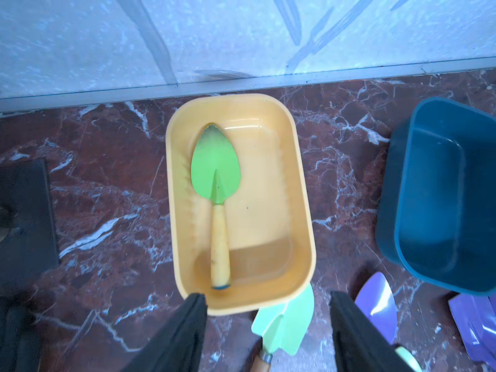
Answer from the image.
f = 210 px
To center the gripper on the single green shovel at (217, 174), go left or right?
Answer:
Going by the photo, left.
What's the spacing between the jaw tips and the yellow box at (261, 210)?
Answer:
Approximately 21.8 centimeters.
Is the single green shovel at (217, 174) still farther away than 40 centimeters along the line the tool tip is pointing?
Answer:
No
